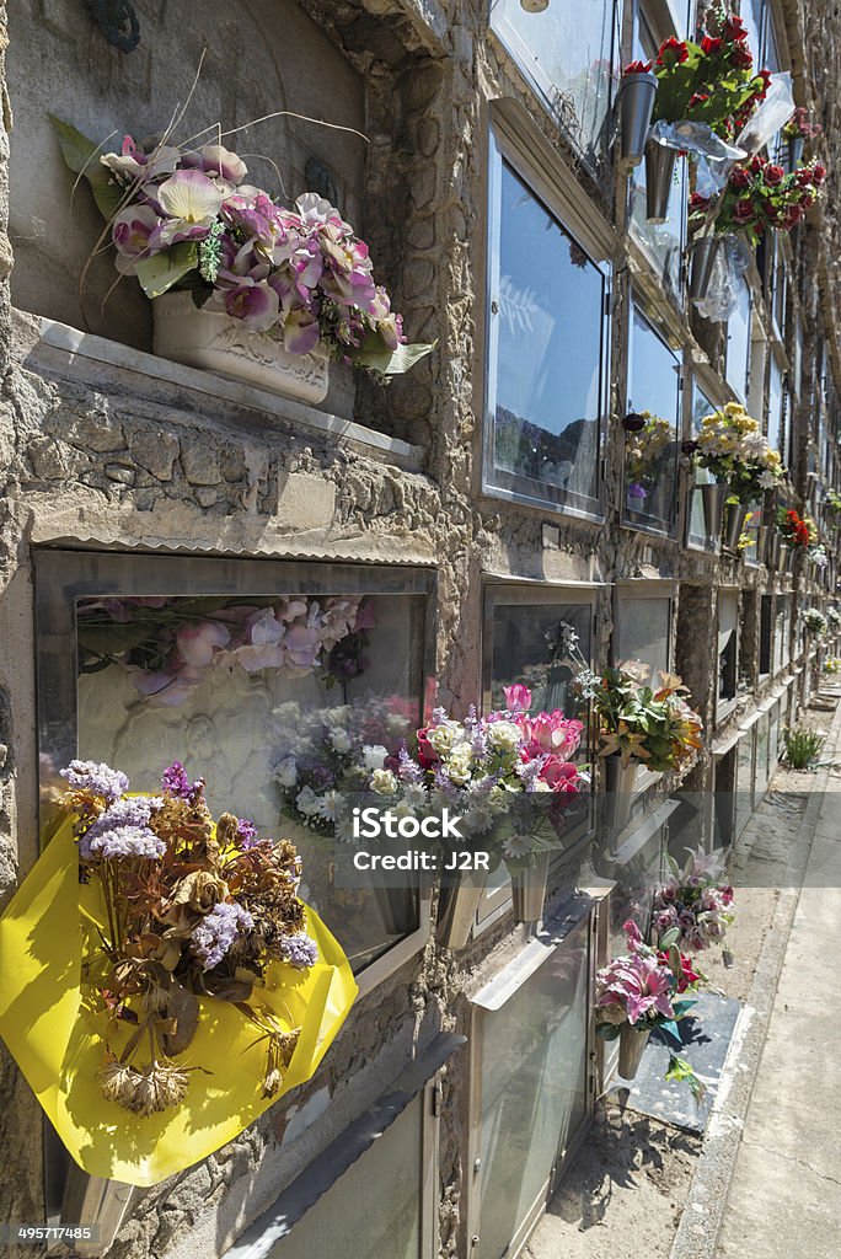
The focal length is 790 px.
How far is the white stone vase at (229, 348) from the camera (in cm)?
139.6
